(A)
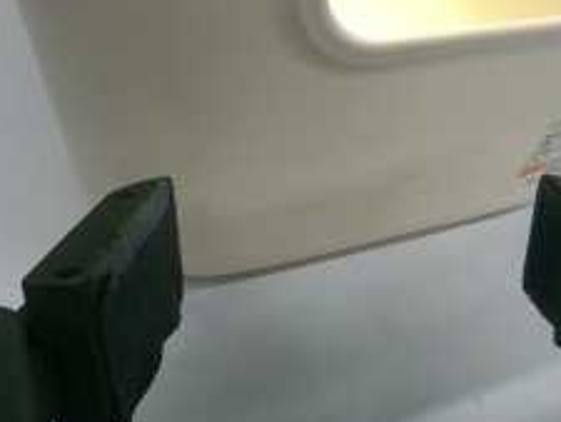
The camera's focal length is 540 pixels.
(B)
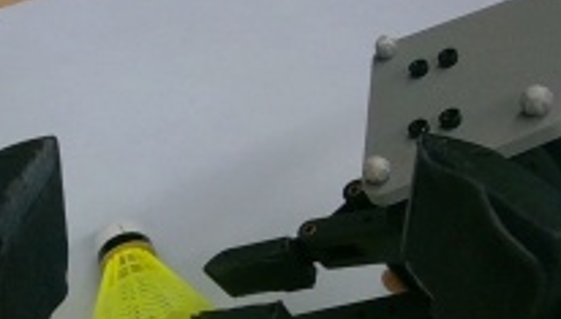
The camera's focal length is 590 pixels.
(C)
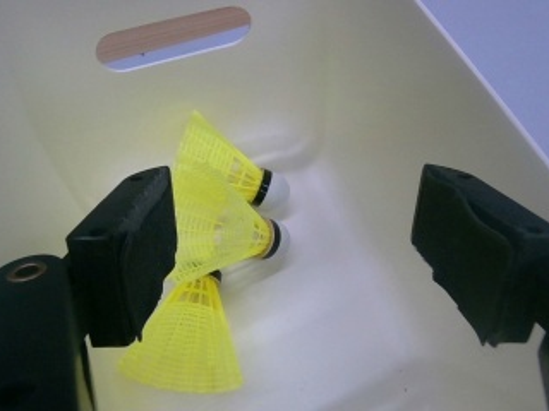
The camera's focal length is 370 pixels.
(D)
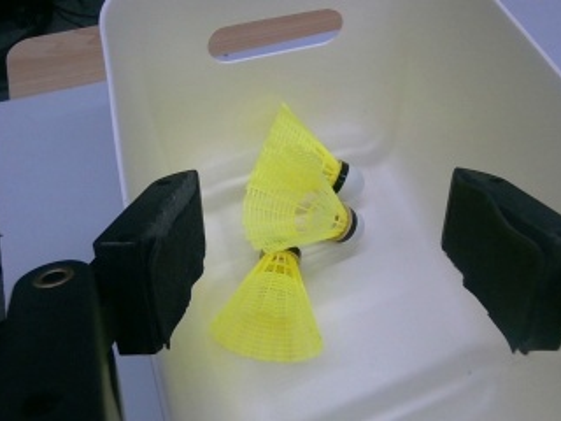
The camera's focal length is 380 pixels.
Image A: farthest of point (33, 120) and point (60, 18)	point (33, 120)
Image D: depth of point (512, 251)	7.8 centimetres
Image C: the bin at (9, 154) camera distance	15.5 centimetres
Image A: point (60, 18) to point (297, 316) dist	9.9 centimetres
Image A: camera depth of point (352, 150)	11.7 centimetres
